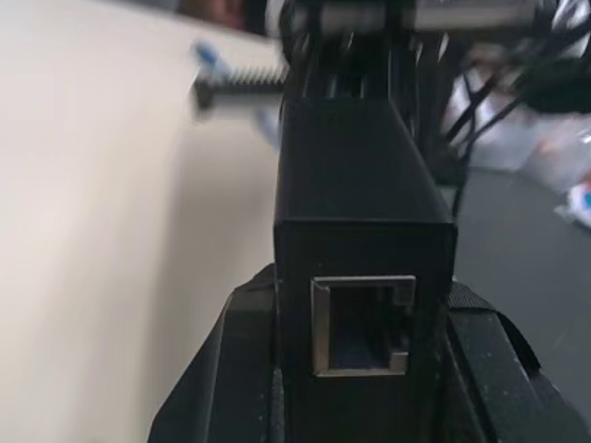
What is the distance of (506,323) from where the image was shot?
0.251 feet

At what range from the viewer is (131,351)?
23.3 centimetres

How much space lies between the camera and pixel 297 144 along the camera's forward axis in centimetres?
8.6

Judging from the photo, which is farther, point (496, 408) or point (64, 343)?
point (64, 343)

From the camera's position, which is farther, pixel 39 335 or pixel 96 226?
pixel 96 226

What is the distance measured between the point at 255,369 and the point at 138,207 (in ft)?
0.843

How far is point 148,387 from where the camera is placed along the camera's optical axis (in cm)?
22.1

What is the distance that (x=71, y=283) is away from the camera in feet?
0.837

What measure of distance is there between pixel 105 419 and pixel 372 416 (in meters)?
0.162

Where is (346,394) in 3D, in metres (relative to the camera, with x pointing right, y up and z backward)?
(0.006, -0.022, -0.071)

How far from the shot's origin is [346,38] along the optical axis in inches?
6.20

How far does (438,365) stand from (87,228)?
25.0 cm

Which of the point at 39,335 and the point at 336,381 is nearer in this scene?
the point at 336,381

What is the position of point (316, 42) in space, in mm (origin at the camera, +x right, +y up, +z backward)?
(6, 50, -161)

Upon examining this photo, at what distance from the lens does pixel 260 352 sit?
0.239 feet

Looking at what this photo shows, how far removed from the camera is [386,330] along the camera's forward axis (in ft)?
0.228

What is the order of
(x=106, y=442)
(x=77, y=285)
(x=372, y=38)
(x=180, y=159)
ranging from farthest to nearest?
(x=180, y=159) → (x=77, y=285) → (x=106, y=442) → (x=372, y=38)

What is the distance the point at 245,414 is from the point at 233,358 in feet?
0.033

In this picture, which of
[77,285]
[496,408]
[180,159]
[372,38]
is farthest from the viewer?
[180,159]

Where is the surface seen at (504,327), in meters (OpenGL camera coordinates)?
(0.028, -0.014, -0.076)

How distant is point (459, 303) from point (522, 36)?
0.113m

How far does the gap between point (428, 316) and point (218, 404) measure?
27 millimetres

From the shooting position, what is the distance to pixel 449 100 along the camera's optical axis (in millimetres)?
172
